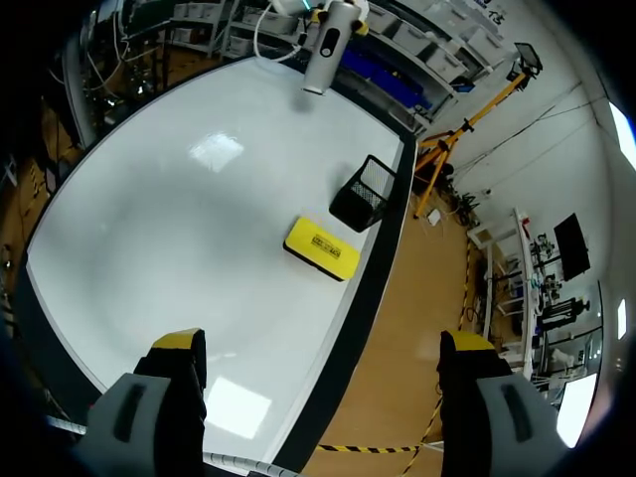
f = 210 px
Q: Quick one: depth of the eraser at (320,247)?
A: Roughly 0.295 metres.
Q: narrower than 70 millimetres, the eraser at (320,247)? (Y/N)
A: Y
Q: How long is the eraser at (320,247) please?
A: I'd put the eraser at (320,247) at 0.111 metres.
